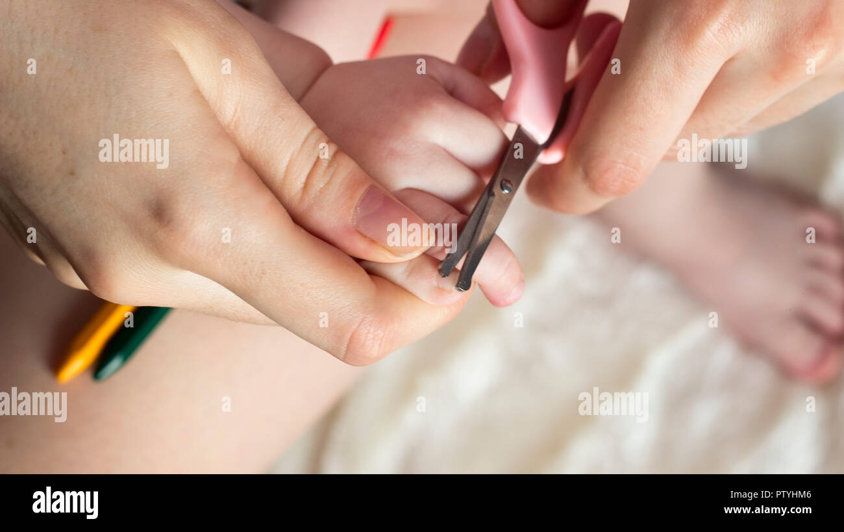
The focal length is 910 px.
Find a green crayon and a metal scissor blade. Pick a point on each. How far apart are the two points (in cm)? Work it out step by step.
Green crayon: at (128, 340), depth: about 25.7 cm
Metal scissor blade: at (492, 208), depth: about 21.1 cm
Difference across the image: about 10.4 cm
Depth difference = 25.7 - 21.1 = 4.6 cm
Distance = sqrt(difference across the image^2 + depth difference^2) = sqrt(10.4^2 + 4.6^2) = 11.4 cm
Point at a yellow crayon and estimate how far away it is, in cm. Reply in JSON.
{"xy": [92, 340], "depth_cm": 25.4}
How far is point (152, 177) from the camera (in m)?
0.18
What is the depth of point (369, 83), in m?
0.24
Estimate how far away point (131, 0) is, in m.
0.19
